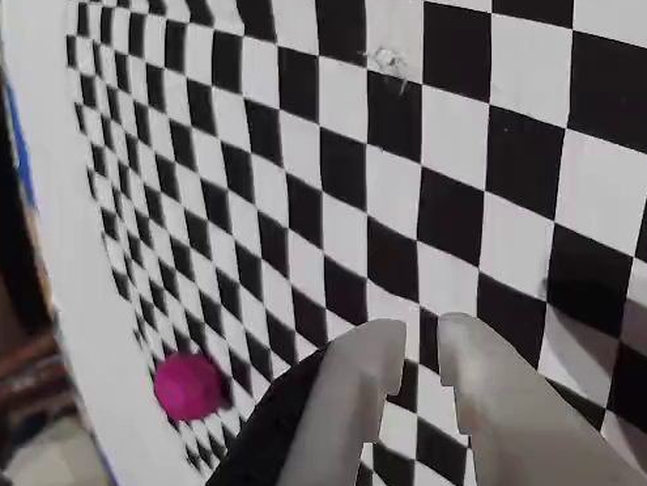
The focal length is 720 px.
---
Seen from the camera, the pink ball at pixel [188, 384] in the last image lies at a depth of 0.314 m.
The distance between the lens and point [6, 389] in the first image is 1.173 m.
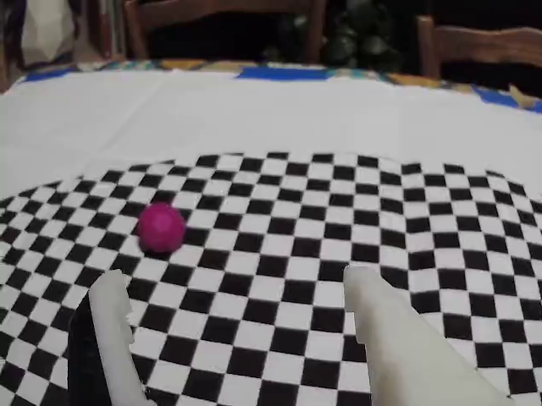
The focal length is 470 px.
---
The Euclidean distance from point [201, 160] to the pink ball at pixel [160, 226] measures 0.128 m.
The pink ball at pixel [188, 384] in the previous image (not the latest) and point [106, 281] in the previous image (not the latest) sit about 0.155 m from each other.
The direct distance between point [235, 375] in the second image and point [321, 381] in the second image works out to 0.046 m.
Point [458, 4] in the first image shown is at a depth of 0.143 m.
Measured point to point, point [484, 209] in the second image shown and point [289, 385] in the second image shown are 0.219 m apart.
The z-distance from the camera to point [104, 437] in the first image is 0.681 m.
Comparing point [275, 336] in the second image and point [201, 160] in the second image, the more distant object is point [201, 160] in the second image.
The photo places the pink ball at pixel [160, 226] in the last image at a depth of 0.292 m.
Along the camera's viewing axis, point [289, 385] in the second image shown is 0.226 m out.
